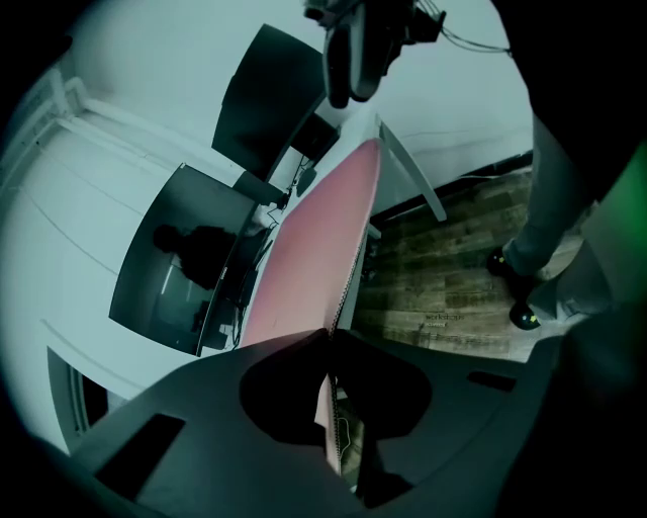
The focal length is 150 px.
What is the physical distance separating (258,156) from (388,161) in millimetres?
690

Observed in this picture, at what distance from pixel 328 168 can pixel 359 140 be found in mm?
110

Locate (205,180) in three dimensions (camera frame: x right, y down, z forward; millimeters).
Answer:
(-453, -290, 450)

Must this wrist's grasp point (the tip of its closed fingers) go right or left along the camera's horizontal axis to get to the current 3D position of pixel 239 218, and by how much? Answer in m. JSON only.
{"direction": "left", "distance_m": 0.335}

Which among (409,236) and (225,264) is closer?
(225,264)

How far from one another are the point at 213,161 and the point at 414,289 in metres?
1.32

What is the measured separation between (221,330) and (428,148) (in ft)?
4.18

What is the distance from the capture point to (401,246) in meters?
0.99

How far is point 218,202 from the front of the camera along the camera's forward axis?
478 mm

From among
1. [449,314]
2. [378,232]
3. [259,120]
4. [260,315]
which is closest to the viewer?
[260,315]

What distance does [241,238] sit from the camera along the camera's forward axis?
518 millimetres

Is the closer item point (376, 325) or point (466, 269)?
point (466, 269)

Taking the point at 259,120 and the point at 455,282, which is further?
the point at 455,282

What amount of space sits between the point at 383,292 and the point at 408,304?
0.19 metres

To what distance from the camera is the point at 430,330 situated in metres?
0.64

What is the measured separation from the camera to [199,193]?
0.44 m

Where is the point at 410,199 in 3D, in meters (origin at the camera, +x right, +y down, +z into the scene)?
(0.597, -0.410, 0.964)

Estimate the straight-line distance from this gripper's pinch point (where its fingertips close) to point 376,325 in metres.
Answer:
0.93

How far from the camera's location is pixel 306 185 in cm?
44.2

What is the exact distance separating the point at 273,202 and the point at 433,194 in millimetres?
820

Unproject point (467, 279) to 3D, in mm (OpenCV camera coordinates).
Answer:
(691, 108, 588)

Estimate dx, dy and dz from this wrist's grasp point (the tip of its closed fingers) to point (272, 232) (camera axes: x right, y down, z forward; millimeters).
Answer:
(-230, -158, 495)

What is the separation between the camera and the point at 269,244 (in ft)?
1.76

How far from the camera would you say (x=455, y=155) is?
1.884ft

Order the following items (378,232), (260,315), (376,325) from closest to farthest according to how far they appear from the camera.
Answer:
(260,315) < (376,325) < (378,232)

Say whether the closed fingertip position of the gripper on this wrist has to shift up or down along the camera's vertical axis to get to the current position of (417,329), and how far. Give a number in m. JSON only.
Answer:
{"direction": "down", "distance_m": 0.327}

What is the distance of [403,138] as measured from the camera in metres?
0.60
